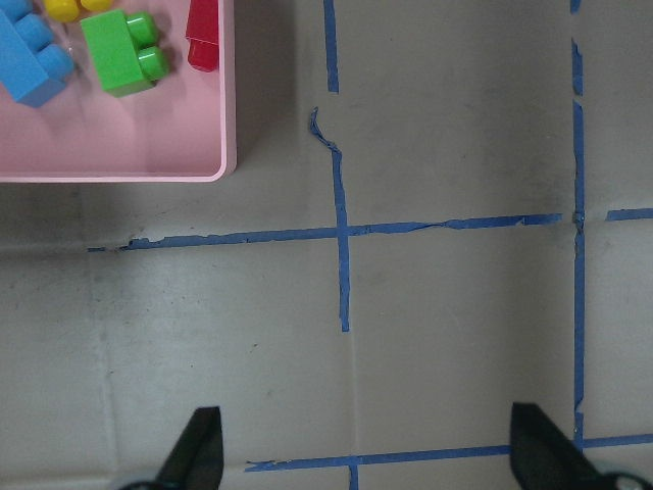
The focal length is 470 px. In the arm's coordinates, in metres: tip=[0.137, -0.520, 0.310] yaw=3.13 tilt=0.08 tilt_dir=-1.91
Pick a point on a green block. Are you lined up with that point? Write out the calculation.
Green block: at (128, 61)
Spot straight below the gripper: (334, 291)
Error right in the picture ≈ -0.178 m
Error up in the picture ≈ 0.213 m
Picture right, in the arm's axes = (cos(yaw), sin(yaw)) = (cos(3.13), sin(3.13)) = (-1.000, 0.012)
Picture up, in the arm's axes = (-sin(yaw), cos(yaw)) = (-0.012, -1.000)
Move = error right × picture right + error up × picture up = -0.178 × (-1.000, 0.012) + 0.213 × (-0.012, -1.000) = (0.175, -0.215) m
New position = tip + move = (0.137, -0.520) + (0.175, -0.215) = (0.312, -0.735) m
Distance to move = √(0.175² + (-0.215)²) = 0.277 m
Lined up (within 0.02 m)? 0.277 ≥ 0.02, so no
